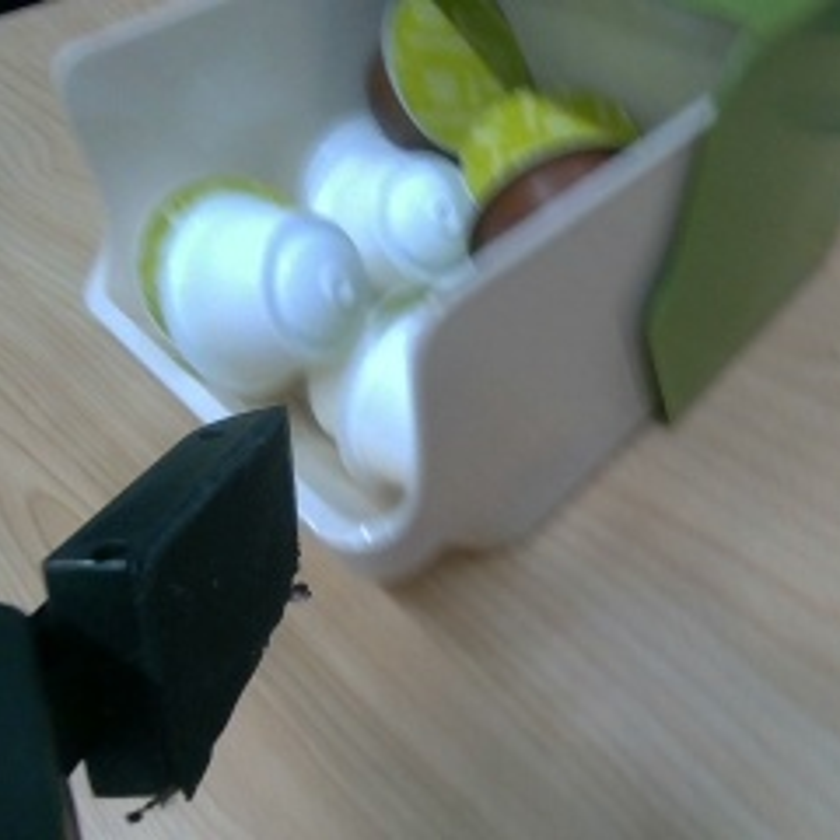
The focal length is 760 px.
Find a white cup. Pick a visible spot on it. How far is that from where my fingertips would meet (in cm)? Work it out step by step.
Where the fingertips would meet: pixel (570, 463), depth ≈ 11.2 cm
White cup: pixel (260, 278), depth ≈ 18.1 cm
Forward = object depth − fingertip depth = 18.1 − 11.2 = 6.9 cm
Right of the fingertips ≈ -6.8 cm
Down from the fingertips ≈ -4.0 cm
Distance = √(forward² + right² + down²) = √(6.9² + (-6.8)² + (-4.0)²) = 10.5 cm
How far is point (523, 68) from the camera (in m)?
0.241
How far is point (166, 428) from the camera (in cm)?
25.3
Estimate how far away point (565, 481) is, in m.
0.224
